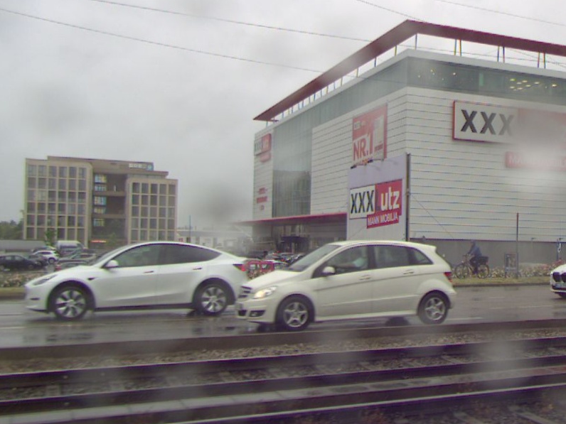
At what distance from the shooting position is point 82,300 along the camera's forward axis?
15.0 meters

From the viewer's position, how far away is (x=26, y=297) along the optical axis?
24.0m

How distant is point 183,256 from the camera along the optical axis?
15.9 meters

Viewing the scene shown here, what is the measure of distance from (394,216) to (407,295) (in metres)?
21.7

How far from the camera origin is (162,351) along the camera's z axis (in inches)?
413

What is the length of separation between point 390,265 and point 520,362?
4.19m

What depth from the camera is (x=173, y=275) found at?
51.3 feet

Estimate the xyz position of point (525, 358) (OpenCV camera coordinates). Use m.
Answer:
(3.30, 1.92, 9.16)

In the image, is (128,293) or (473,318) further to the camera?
(128,293)

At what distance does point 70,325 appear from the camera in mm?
15016

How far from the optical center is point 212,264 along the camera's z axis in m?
15.9

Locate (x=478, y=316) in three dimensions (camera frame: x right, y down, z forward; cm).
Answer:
(351, 180, 1216)

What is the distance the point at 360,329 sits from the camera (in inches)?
454

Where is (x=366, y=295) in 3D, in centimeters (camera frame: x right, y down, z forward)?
(155, 147, 1275)

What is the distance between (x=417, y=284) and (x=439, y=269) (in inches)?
22.8

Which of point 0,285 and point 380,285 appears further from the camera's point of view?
point 0,285

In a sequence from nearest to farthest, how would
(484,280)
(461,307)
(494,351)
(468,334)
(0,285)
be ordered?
(494,351) < (468,334) < (461,307) < (0,285) < (484,280)

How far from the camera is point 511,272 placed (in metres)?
30.4

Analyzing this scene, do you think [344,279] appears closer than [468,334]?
No

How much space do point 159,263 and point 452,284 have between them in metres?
6.35

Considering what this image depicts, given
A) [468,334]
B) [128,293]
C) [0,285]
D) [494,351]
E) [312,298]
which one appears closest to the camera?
[494,351]

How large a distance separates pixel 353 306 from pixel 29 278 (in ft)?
64.2

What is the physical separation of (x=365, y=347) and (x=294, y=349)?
1145 millimetres
